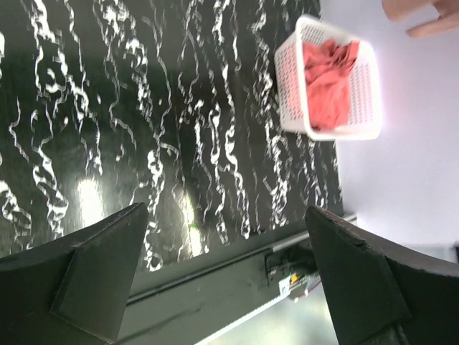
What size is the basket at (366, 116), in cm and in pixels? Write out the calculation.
Actual size ≈ 26.7 cm
Edge pixels: (322, 22), (333, 139)
Size in the image = √((333 − 322)² + (139 − 22)²) = 118 px
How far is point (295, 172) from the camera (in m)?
0.717
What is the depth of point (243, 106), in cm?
61.6
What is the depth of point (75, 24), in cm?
41.7
